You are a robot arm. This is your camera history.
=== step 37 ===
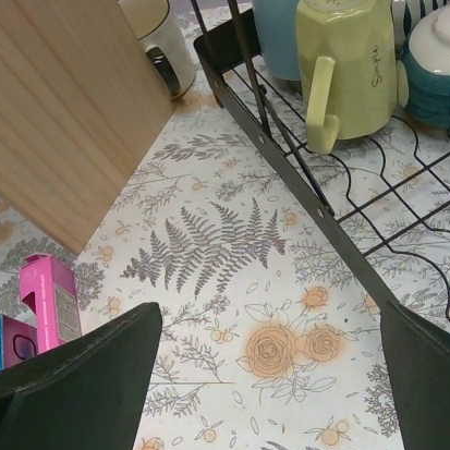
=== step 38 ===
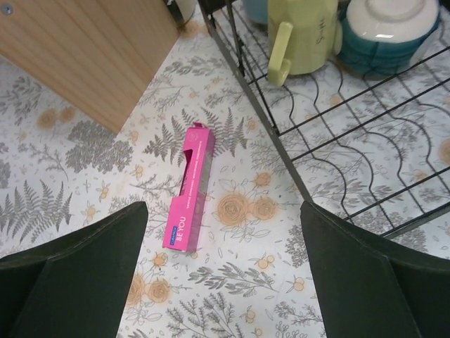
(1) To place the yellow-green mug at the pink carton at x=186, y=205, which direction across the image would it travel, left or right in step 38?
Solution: left
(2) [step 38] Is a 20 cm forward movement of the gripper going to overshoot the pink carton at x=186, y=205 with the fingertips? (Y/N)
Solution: Y
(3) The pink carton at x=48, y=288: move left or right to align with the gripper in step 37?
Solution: right
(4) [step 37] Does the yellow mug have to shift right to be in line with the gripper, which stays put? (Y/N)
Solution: N
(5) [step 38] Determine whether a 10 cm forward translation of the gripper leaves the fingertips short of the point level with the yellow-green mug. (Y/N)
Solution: Y
